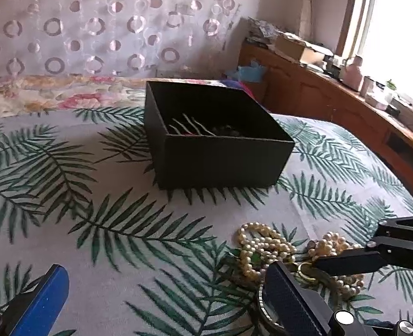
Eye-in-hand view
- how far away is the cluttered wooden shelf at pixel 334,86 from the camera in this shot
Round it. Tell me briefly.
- The cluttered wooden shelf at pixel 334,86 has a depth from the camera of 1.4 m.
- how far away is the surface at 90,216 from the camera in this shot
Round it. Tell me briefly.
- The surface at 90,216 has a depth from the camera of 0.2 m.
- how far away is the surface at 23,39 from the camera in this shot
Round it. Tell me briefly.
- The surface at 23,39 has a depth from the camera of 1.4 m.
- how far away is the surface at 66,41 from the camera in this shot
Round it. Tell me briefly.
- The surface at 66,41 has a depth from the camera of 1.5 m.
